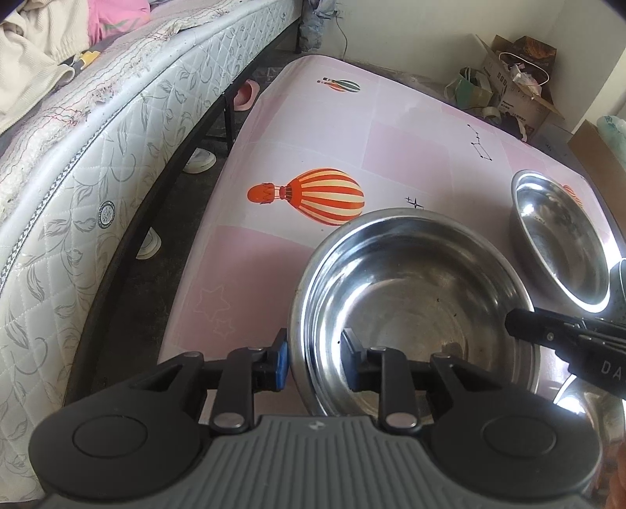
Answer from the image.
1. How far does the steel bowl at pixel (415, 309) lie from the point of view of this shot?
approx. 18.6 cm
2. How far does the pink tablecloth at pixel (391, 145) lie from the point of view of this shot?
approx. 29.0 cm
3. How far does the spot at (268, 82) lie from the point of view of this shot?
approx. 113.0 cm
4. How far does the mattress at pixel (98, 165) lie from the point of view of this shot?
approx. 31.4 cm
